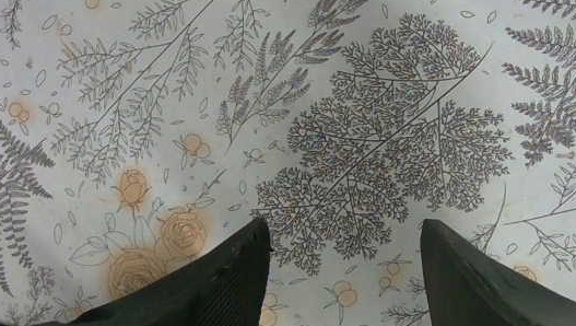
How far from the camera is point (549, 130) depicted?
0.746 feet

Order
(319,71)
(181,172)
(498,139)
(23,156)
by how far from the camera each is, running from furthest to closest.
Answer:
(23,156) > (181,172) > (319,71) > (498,139)

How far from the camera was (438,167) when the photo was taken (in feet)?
0.79

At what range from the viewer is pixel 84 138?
11.36 inches

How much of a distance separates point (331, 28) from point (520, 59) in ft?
0.33

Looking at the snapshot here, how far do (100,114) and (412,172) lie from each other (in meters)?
0.18

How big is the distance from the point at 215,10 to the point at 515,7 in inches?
6.22

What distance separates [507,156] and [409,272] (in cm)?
8.1

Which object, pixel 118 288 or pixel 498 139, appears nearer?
pixel 498 139

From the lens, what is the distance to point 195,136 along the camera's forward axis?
0.27 meters

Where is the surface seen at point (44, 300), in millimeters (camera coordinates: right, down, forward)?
(-145, 83, 302)

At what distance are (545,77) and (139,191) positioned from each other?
0.23 m

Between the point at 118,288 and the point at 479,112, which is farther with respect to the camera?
the point at 118,288

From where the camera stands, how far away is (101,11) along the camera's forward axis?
0.28 m

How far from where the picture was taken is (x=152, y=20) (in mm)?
274

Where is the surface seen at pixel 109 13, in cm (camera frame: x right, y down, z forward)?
(-9.8, -8.3, 28.0)

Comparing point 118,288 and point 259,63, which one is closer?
point 259,63

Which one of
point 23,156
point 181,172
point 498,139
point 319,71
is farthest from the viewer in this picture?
point 23,156

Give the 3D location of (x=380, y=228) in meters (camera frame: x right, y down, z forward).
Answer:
(0.051, 0.035, 0.251)

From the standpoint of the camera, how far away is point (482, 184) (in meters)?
0.24

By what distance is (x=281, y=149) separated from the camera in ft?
0.86

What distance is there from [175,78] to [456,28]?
0.15 metres

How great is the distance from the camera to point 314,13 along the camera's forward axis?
0.25 meters
